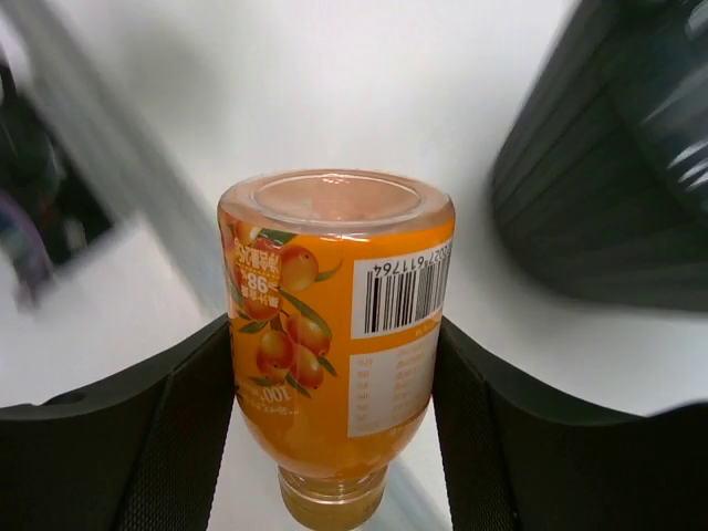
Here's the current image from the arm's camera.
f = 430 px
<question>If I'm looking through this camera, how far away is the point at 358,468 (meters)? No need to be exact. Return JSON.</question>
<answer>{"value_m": 0.11}</answer>
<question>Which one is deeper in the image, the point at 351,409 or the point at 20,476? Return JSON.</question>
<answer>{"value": "point at 351,409"}</answer>
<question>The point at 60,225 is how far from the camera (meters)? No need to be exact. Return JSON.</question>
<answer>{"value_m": 0.42}</answer>
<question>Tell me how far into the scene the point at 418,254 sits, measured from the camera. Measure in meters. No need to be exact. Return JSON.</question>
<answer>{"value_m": 0.09}</answer>
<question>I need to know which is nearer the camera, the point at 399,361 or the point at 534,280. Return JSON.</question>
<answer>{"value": "point at 399,361"}</answer>
